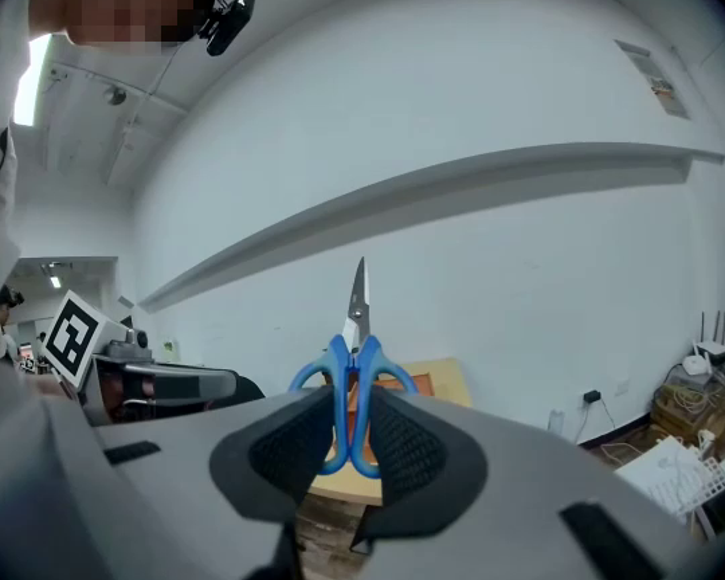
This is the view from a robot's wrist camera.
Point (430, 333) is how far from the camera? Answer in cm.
Roughly 85.4 cm.
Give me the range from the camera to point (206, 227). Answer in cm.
It's roughly 107.3 cm from the lens.
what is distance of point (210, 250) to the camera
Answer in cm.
106.8 cm.
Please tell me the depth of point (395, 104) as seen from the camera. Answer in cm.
Close to 66.3 cm.
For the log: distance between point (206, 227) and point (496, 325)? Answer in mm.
Best guess: 1689 mm.
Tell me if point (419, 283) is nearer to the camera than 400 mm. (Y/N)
N
